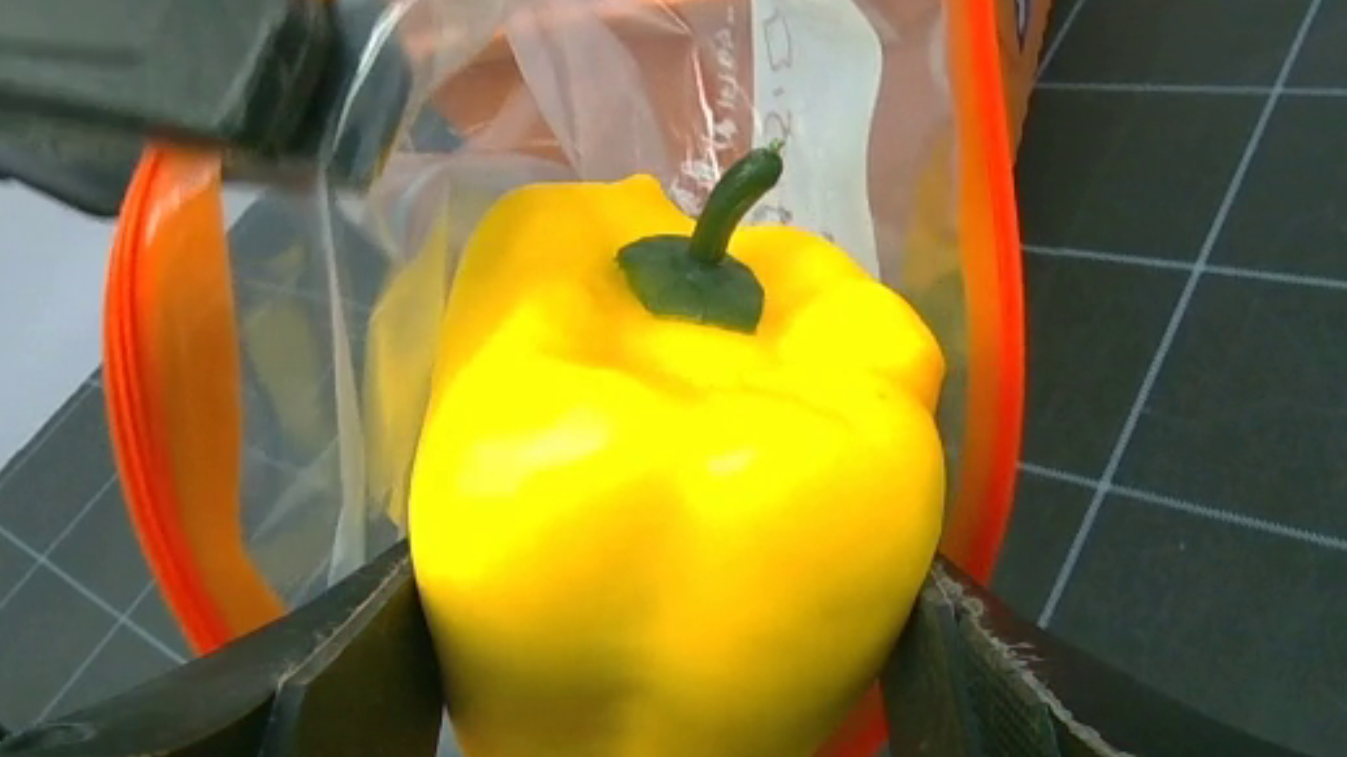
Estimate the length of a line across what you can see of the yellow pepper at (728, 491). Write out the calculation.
True span ~ 6.0 cm
Edge pixels: (412, 491), (942, 491)
Span in pixels = 942 - 412 = 530 px
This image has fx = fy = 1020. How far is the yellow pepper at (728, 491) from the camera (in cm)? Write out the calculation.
Depth = focal length * true span / span in pixels = 1020 * 6.0 / 530 = 11.5 cm
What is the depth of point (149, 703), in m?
0.083
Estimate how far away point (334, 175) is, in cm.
8.7
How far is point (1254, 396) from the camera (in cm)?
35.5
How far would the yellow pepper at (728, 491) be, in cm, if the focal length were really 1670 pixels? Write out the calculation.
Depth = focal length * true span / span in pixels = 1670 * 6.0 / 530 = 18.9 cm
